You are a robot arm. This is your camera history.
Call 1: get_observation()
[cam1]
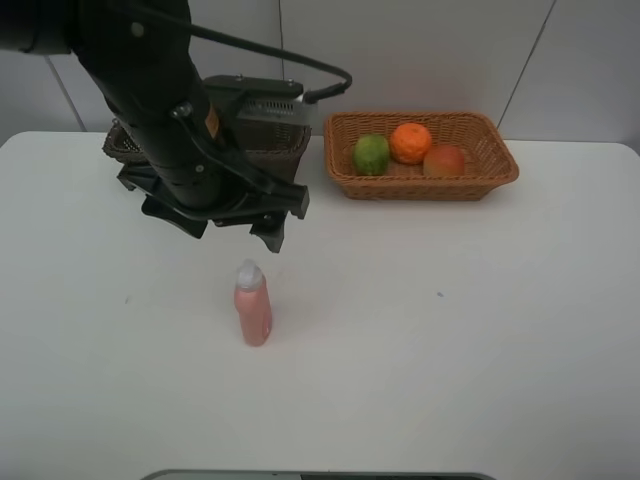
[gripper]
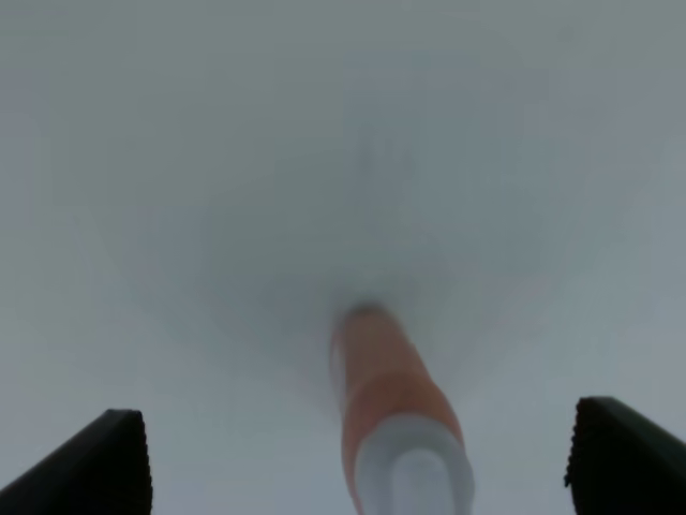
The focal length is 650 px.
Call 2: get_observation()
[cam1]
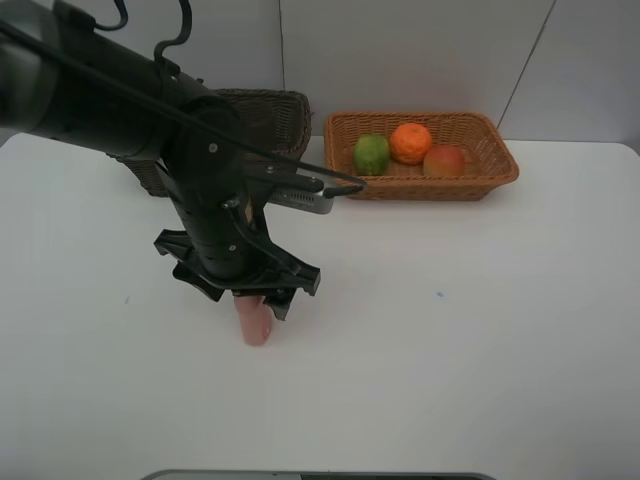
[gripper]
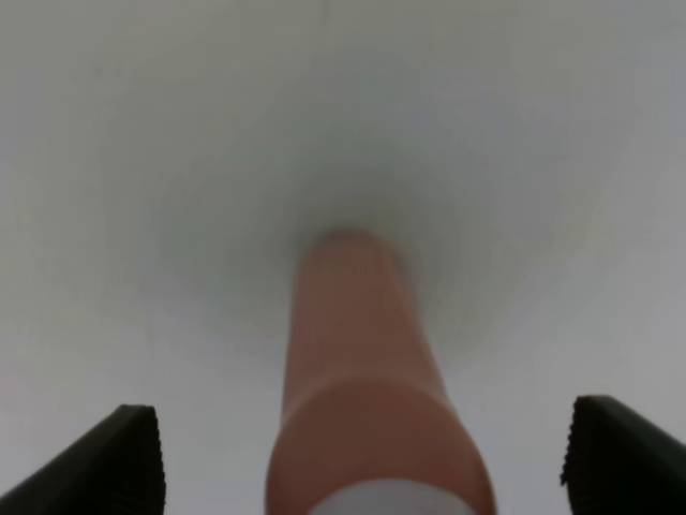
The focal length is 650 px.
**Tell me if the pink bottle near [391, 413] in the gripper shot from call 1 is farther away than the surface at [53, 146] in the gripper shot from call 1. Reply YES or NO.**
NO

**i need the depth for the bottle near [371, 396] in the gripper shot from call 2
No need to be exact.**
91 mm

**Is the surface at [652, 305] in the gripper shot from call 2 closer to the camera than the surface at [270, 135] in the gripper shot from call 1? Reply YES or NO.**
YES

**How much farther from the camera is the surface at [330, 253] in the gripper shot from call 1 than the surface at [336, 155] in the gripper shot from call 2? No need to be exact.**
87 mm

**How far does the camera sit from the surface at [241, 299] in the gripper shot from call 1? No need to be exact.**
243 mm

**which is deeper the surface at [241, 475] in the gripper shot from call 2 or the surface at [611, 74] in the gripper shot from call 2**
the surface at [241, 475] in the gripper shot from call 2

